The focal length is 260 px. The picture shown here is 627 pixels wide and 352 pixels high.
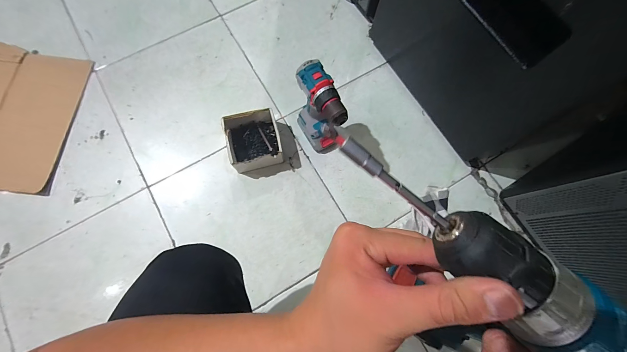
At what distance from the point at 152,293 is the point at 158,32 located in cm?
81.0

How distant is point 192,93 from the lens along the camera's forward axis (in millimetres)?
752

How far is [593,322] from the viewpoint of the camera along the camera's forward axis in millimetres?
130

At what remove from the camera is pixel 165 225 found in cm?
65.9

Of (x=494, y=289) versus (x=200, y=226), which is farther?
(x=200, y=226)

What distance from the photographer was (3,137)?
28.91 inches

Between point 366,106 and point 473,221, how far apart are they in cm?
65.9

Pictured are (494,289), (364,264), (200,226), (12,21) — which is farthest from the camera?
(12,21)

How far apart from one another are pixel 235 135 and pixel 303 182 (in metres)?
0.219

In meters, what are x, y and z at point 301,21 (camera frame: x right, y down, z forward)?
(-0.037, -0.482, 0.822)

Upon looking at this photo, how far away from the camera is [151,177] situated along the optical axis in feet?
2.280

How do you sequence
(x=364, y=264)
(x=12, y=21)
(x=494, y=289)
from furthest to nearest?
(x=12, y=21)
(x=364, y=264)
(x=494, y=289)

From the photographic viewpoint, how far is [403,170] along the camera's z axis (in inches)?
28.13

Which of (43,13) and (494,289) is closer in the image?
(494,289)

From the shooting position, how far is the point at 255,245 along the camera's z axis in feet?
2.149

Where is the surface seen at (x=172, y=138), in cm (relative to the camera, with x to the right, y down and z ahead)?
(-38.2, -10.2, 71.4)

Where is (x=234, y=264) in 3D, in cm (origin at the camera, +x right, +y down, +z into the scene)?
(-10.9, 12.3, 36.6)

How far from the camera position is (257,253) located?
2.137 feet

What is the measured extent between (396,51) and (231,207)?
612 mm

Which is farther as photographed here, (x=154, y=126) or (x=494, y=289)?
(x=154, y=126)

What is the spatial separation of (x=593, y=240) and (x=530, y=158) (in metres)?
0.252

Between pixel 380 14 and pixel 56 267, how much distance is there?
102.9 cm

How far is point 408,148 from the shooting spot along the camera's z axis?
73.0cm
